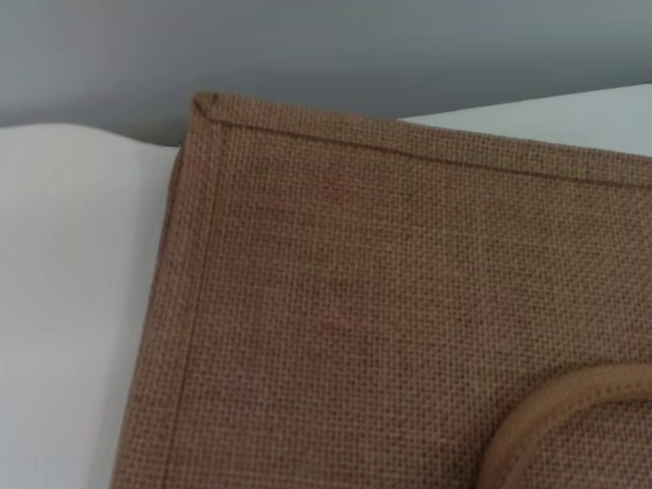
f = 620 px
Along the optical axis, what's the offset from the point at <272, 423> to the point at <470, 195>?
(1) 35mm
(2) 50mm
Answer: 1
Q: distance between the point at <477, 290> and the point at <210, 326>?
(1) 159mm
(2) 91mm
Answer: 2
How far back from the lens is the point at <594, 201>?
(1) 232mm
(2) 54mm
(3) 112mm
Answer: 1
